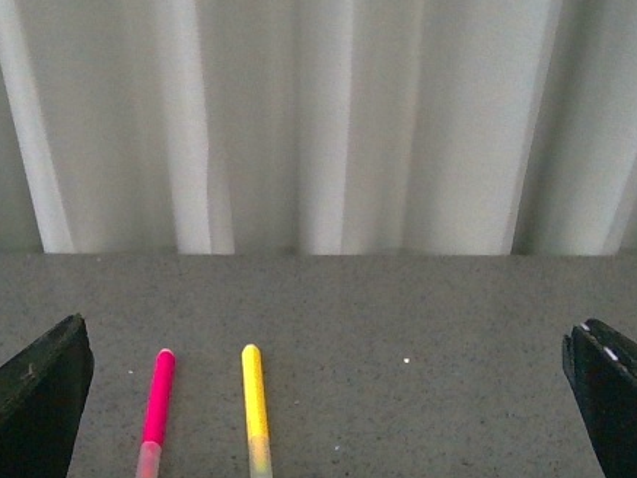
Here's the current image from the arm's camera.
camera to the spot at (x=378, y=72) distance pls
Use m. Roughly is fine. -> 0.57
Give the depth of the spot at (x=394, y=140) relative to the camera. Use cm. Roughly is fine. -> 63
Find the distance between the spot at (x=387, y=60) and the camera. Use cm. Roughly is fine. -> 56
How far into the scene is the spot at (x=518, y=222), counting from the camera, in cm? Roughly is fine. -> 71
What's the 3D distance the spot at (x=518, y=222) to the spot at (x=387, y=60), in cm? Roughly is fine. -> 27
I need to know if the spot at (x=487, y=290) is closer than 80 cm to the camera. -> yes
